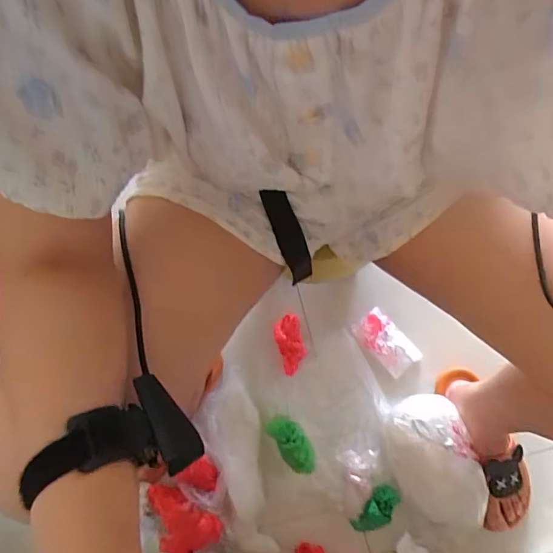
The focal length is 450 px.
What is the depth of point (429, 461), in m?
0.665
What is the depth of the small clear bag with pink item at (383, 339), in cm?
84.9
